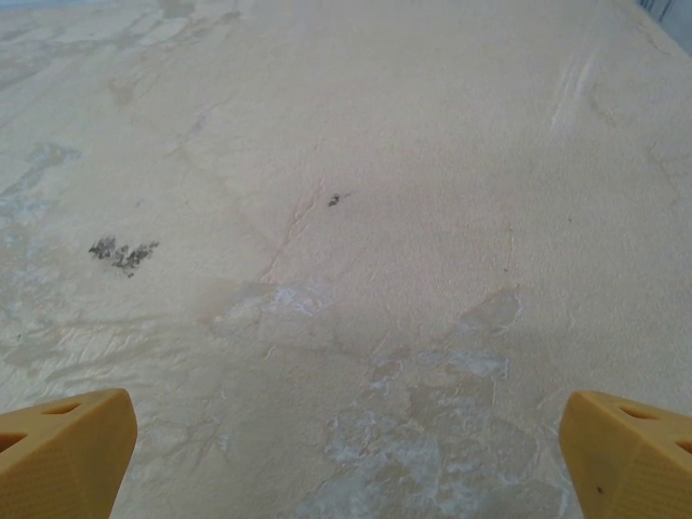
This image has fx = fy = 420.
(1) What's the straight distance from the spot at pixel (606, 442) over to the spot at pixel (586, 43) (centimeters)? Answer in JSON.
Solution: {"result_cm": 27.9}
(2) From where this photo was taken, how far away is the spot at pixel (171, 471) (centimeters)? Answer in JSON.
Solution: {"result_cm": 13.8}
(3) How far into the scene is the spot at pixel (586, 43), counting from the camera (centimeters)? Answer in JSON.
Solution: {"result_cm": 27.0}
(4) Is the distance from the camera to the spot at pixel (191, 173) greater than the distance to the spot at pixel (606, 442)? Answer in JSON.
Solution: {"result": true}
